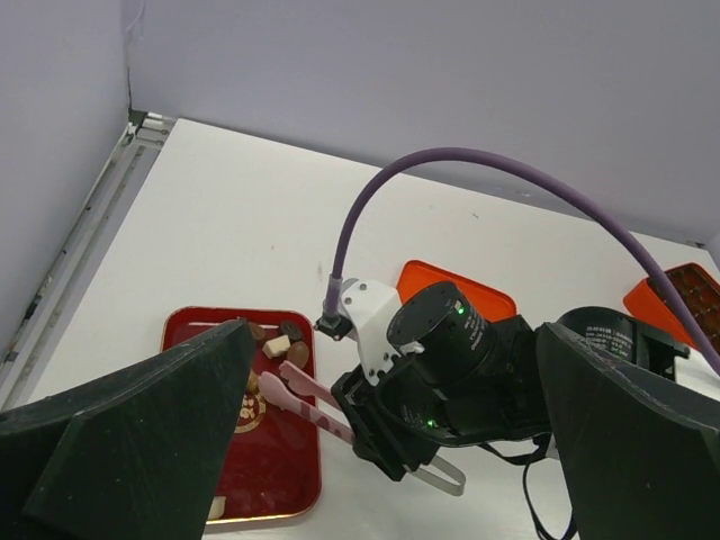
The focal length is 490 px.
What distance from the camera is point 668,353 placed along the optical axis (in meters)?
0.27

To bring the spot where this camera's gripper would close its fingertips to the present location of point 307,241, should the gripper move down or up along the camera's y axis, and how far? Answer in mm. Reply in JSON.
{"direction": "up", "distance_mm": 60}

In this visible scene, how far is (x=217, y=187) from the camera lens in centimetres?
76.3

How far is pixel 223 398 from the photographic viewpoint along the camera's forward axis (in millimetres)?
130

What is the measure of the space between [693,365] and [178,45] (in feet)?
2.56

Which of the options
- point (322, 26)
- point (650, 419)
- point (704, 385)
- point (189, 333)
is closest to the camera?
point (650, 419)

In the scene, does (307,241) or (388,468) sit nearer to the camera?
(388,468)

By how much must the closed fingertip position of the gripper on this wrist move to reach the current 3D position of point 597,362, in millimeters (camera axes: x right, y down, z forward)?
(40, 2, -49)

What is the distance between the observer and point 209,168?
78.4cm

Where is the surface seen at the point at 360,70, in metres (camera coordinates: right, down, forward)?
(0.002, -0.313, 0.771)

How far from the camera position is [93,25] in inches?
25.78

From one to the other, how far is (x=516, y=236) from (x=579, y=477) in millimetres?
800

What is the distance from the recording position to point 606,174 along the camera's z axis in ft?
2.98

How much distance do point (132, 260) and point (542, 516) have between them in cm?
58.9

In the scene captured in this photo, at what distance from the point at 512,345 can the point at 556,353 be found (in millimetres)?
184

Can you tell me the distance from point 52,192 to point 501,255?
2.123 feet

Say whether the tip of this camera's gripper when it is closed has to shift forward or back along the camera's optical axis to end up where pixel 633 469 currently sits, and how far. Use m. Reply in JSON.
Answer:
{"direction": "back", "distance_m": 0.069}

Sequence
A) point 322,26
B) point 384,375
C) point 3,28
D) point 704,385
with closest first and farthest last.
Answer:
point 704,385 → point 384,375 → point 3,28 → point 322,26

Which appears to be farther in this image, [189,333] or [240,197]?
[240,197]

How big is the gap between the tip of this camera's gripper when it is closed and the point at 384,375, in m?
0.24

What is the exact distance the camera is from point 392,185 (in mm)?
875

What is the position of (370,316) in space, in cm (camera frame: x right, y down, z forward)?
(0.9, 3.5, 37.1)

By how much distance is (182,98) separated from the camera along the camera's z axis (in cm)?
82.4

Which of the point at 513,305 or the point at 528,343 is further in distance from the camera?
the point at 513,305

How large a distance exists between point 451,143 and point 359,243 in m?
0.27

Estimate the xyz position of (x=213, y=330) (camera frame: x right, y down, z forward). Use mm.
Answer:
(-38, 16, 134)

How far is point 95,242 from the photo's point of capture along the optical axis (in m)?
0.68
